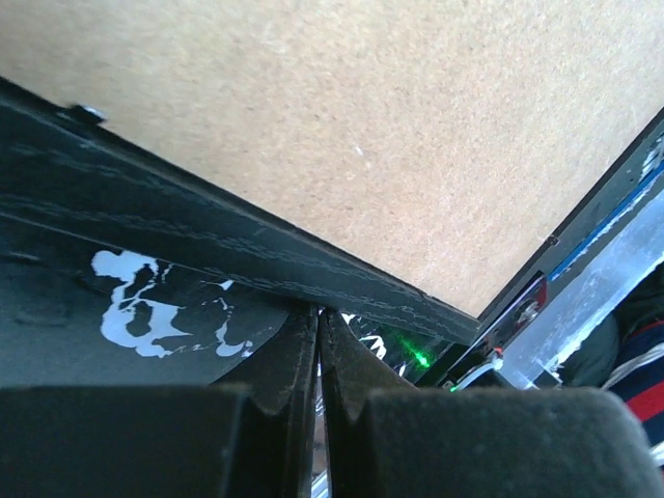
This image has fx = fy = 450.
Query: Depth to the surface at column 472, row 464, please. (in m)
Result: 0.030
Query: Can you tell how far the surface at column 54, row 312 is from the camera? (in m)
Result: 0.090
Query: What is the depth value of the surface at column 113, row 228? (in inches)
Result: 2.9
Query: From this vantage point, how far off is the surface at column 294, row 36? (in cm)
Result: 7.8
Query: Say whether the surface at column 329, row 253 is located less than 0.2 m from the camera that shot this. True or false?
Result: True.
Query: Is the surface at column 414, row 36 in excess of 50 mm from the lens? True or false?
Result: True.
